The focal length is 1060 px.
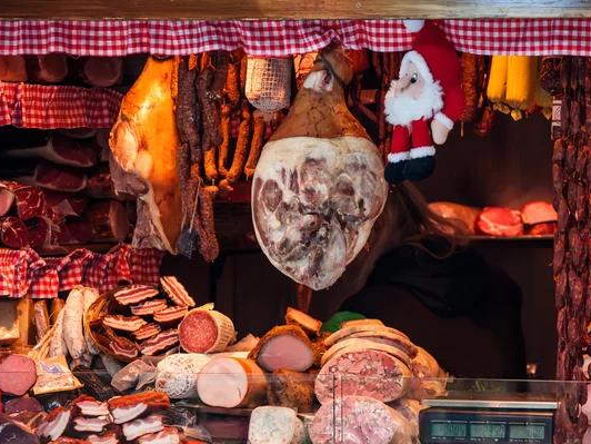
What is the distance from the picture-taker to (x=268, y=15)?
16.1ft

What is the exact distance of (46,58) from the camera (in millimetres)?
7714

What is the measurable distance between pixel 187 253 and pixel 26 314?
2019 mm

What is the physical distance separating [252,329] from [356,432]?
4139mm

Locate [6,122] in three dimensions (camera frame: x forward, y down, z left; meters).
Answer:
(7.35, -0.69, 2.01)

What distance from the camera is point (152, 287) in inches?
265

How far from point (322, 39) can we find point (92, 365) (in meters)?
2.79

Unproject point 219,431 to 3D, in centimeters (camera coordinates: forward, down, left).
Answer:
(487, 96, 35)

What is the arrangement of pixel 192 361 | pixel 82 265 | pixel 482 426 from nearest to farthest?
pixel 482 426
pixel 192 361
pixel 82 265

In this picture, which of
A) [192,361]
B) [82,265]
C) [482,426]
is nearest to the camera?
[482,426]

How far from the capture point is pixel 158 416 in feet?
16.0

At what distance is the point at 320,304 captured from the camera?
8.66 meters

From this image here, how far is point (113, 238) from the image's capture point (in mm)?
8455

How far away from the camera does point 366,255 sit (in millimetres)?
8510

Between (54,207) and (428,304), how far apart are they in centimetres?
304

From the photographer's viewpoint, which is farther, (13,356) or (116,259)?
(116,259)

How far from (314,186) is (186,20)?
3.54 ft

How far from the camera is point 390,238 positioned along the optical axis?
335 inches

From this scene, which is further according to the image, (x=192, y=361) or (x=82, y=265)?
(x=82, y=265)

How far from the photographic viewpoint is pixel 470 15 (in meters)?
4.79

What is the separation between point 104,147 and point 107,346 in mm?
2426

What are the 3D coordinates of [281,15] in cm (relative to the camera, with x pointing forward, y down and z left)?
(490, -96, 6)

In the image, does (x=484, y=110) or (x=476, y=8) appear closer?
(x=476, y=8)
